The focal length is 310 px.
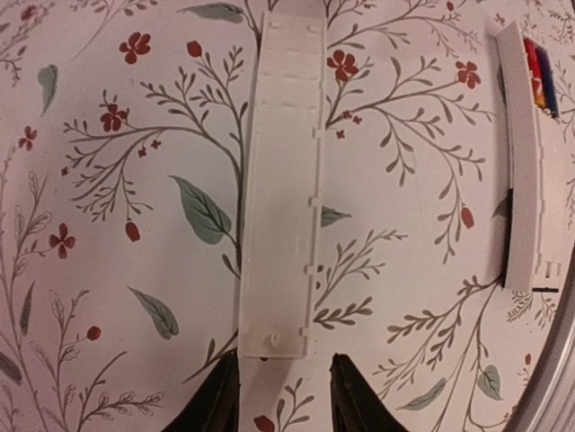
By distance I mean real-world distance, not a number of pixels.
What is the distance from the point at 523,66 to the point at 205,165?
171 mm

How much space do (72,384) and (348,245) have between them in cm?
14.3

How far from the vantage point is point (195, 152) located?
117 mm

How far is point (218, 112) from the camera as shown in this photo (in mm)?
119

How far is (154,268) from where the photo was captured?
0.11m

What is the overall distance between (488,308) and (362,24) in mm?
155

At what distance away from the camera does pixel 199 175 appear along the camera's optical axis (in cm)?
11.7

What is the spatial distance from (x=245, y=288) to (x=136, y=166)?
66 millimetres

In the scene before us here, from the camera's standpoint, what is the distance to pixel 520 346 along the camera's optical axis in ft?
0.42

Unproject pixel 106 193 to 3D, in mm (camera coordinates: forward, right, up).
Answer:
(112, -74, 7)

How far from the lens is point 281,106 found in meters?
0.12

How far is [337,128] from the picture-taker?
0.12 metres

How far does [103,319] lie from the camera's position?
0.11 m

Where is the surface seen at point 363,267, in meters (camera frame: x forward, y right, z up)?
(0.121, 0.032, -0.023)

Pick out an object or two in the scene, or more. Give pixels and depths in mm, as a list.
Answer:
- white cover strip (279, 180): 119 mm
